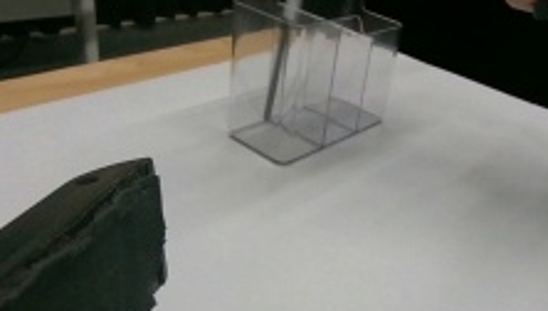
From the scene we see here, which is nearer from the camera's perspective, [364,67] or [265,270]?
[265,270]

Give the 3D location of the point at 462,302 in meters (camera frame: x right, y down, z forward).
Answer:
(0.102, 0.079, 0.275)

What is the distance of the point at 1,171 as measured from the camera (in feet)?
1.158

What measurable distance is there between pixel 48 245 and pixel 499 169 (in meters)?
0.395

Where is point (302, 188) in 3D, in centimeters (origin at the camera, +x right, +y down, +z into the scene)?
(2.0, 2.2, 36.0)

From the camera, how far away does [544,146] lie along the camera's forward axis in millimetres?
443

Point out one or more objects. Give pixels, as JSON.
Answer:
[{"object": "clear divided box", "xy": [314, 70]}]

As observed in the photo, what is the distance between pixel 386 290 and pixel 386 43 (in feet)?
0.684

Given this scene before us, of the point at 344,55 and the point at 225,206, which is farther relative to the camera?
the point at 344,55

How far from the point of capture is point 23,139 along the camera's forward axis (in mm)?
387

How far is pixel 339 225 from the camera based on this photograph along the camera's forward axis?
0.326m

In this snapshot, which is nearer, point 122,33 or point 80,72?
point 80,72

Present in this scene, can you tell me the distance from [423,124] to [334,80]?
121 millimetres

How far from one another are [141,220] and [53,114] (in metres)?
0.365

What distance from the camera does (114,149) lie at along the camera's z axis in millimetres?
385

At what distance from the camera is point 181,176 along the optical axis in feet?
1.191

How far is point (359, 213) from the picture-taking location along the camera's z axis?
339 millimetres

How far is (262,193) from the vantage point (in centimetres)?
35.1
